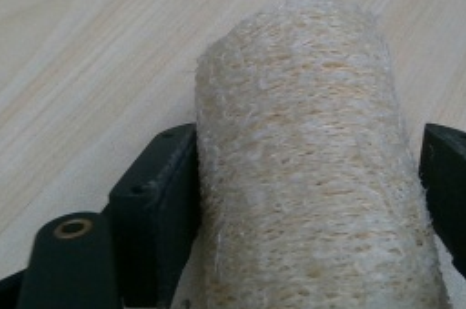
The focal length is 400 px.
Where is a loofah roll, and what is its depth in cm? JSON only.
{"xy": [321, 259], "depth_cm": 5.8}
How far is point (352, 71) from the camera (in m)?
0.072
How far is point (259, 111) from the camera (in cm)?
7.0
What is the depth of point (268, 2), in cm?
14.6
